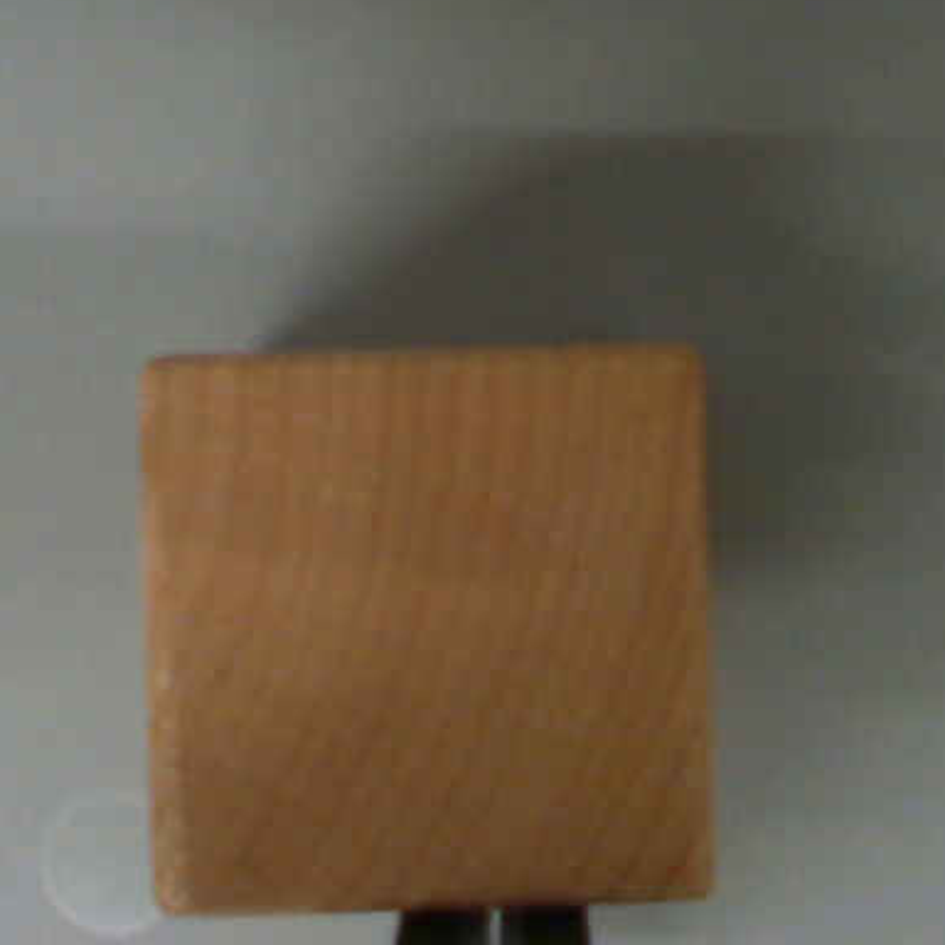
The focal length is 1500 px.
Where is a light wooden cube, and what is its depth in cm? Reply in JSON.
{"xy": [426, 562], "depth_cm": 11.7}
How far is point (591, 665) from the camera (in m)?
0.12
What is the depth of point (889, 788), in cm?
16.3
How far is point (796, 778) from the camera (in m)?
0.16
